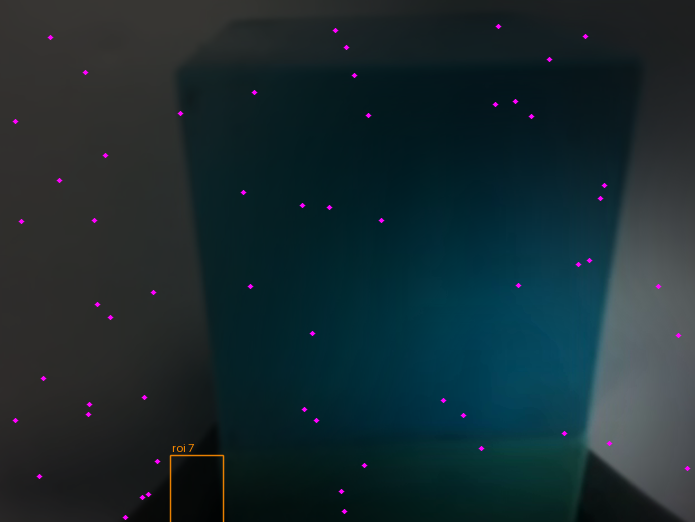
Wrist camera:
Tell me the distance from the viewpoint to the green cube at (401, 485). Somewhere near 71 mm.
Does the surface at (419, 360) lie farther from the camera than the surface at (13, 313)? no
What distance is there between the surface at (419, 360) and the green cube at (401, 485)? Estimated: 18 mm.
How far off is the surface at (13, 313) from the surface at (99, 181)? Looks like 30 mm.
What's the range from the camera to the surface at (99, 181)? About 91 mm.
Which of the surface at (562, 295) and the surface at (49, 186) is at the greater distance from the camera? Farther: the surface at (49, 186)
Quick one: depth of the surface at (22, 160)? It's 89 mm away.
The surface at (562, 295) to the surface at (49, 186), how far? About 79 mm, straight-line.
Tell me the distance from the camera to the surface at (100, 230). It's 94 mm away.
